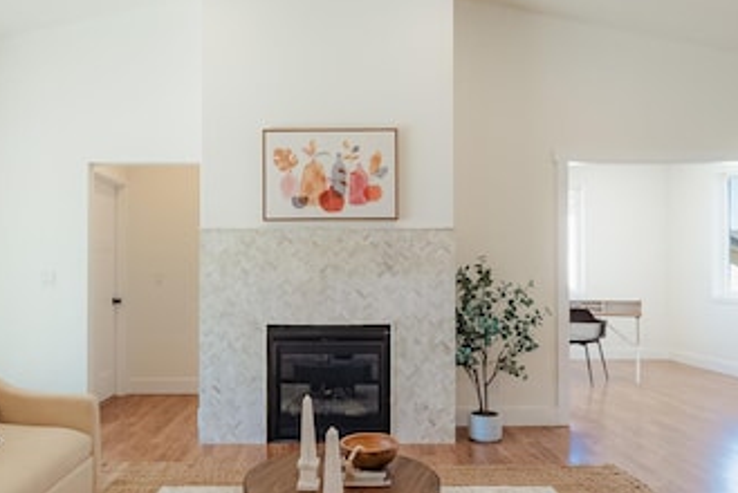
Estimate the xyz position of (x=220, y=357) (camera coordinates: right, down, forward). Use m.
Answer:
(-1.03, 0.78, 4.19)

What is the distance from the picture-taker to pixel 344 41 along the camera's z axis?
436 cm

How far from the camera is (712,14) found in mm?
4578

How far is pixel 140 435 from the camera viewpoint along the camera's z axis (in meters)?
4.28

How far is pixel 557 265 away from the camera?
4883 mm

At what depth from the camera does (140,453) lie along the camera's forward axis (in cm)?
383

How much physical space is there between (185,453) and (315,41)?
289cm

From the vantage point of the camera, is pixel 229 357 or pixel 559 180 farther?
pixel 559 180

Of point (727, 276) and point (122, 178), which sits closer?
point (122, 178)

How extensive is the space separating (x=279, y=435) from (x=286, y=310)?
34.0 inches

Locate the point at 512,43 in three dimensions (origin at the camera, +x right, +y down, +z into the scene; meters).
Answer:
(1.08, -1.54, 5.01)

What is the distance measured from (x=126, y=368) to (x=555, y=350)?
12.9ft

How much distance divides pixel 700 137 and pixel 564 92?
1104mm

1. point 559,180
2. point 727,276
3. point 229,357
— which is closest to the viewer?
point 229,357

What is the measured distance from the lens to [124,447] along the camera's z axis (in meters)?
3.98

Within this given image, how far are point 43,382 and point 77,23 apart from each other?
2793mm

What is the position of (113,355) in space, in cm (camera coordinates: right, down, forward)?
(-242, 104, 565)

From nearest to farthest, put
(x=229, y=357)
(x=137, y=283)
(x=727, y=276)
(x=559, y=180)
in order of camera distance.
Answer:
(x=229, y=357) → (x=559, y=180) → (x=137, y=283) → (x=727, y=276)

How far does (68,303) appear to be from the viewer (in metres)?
4.67

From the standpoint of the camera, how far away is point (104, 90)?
477 centimetres

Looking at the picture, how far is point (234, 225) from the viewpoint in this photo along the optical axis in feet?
14.0

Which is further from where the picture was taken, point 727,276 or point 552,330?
point 727,276

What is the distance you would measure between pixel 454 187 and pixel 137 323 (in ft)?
11.1
